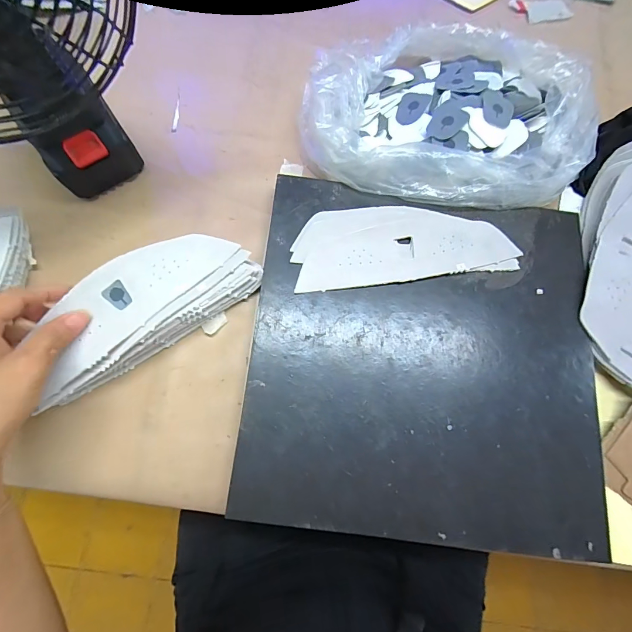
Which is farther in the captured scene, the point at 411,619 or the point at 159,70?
the point at 159,70

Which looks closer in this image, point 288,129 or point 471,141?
point 471,141

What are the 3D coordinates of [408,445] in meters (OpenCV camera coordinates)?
(0.076, 0.106, 0.287)

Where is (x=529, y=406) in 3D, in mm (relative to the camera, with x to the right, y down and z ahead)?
(180, 76, 297)

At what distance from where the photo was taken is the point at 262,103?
0.395 meters

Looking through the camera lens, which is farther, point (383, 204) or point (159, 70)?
point (159, 70)

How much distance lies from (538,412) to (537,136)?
26.2 centimetres

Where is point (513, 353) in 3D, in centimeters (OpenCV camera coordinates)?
(17.2, 3.3, 30.7)

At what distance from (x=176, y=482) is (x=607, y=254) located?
0.431 meters

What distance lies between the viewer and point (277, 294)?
0.316 m

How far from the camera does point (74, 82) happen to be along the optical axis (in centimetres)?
28.7

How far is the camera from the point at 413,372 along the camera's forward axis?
0.302 metres

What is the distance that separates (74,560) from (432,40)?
1.284 m

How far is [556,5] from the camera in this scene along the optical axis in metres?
0.448

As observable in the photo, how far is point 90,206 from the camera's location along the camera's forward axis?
0.361 metres

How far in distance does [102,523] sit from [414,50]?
1.190 meters

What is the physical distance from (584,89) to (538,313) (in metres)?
0.213

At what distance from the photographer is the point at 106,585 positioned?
90.2 cm

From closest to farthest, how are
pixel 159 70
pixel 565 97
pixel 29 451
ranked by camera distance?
1. pixel 29 451
2. pixel 565 97
3. pixel 159 70

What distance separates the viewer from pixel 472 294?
1.053ft

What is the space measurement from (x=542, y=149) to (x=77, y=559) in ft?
4.141

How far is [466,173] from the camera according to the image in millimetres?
331

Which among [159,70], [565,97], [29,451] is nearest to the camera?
[29,451]
